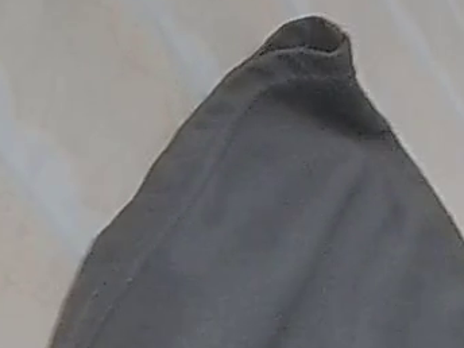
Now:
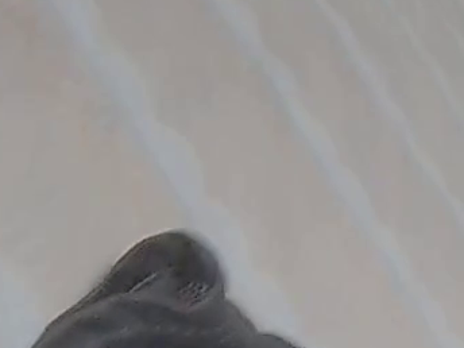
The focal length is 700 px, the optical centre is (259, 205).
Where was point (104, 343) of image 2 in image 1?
[262, 89]
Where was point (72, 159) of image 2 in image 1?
out of view
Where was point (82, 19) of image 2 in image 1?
out of view
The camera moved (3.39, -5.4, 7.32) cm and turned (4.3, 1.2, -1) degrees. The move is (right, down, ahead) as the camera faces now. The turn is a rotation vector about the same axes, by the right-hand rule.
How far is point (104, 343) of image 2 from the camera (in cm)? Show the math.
Match in image 1: (262, 89)
Lens distortion: small
With the camera's turn undone = (262, 89) rotated by (-4.3, -1.2, 1) degrees = (249, 142)
Disparity in y = 142 - 343 = -201 px
Pixels from centre = 142 - 205 = -63 px
Depth = (focal length · move down - pixels from centre · move ahead) / disparity = (700 · (-5.4) - (-63) · 7.32) / (-201) = (-3780 - (-461.16)) / (-201) = -3318.84 / (-201) = 16.5 cm
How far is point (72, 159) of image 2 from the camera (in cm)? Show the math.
Match in image 1: out of view, so can't triangulate
Depth ≈ 18.6 cm
